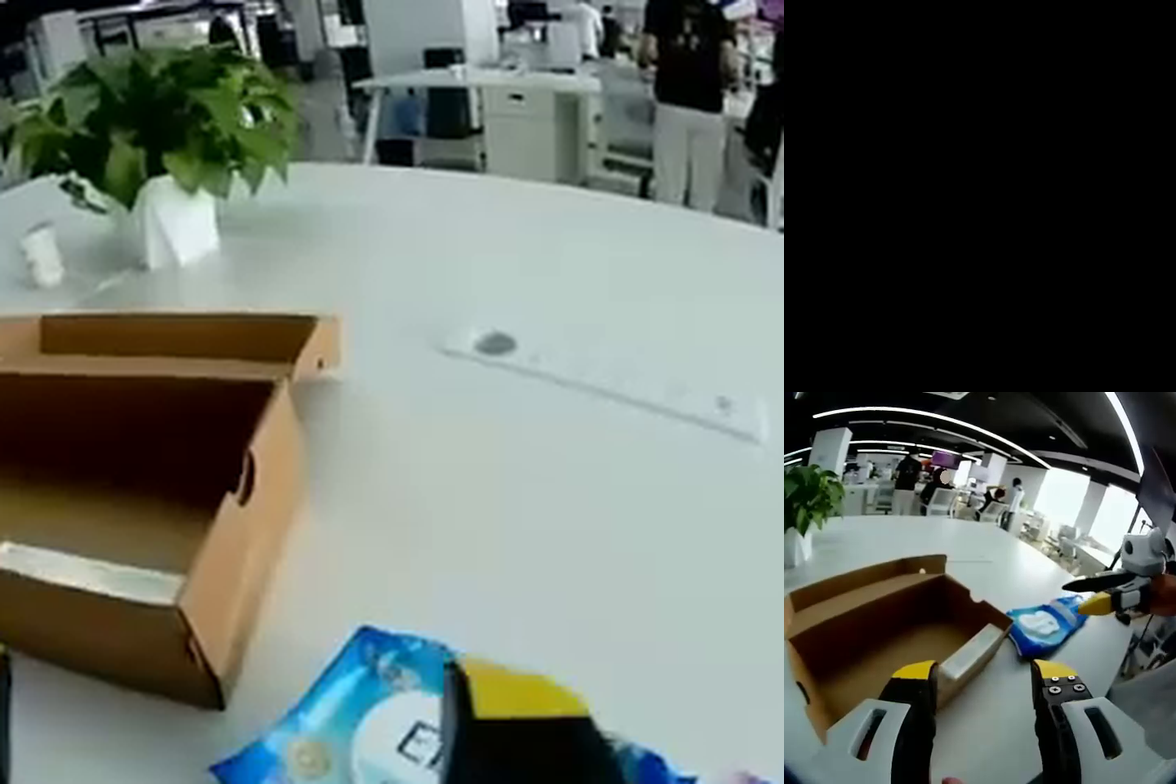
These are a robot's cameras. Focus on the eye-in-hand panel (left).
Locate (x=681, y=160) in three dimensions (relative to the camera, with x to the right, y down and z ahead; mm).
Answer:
(1414, -1020, 2353)

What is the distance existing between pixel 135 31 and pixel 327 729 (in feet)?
21.595

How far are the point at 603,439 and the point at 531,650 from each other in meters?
0.184

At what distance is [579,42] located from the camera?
14.886ft

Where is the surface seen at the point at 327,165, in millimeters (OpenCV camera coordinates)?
(-116, -473, 1168)

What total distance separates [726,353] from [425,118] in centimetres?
385.7

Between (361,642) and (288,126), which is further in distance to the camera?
(288,126)

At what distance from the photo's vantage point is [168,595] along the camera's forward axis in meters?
0.225

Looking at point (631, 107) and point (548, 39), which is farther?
point (548, 39)

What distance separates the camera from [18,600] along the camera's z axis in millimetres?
214

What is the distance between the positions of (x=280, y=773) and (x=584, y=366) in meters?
0.400

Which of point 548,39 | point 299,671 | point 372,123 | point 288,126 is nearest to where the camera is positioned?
point 299,671

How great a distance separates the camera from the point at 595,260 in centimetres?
68.6

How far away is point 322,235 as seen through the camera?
2.591 feet

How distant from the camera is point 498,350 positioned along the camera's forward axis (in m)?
0.514

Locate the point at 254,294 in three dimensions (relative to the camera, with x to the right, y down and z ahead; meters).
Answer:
(-0.149, -0.109, 0.634)

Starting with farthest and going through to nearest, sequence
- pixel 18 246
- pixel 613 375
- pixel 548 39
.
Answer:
pixel 548 39, pixel 18 246, pixel 613 375

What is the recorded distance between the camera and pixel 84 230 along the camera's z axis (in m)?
0.937

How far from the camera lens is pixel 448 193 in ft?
3.080

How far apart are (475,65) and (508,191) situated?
4690 mm

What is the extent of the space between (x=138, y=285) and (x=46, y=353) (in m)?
0.210

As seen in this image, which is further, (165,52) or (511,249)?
(511,249)

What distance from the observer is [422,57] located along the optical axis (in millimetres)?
4914
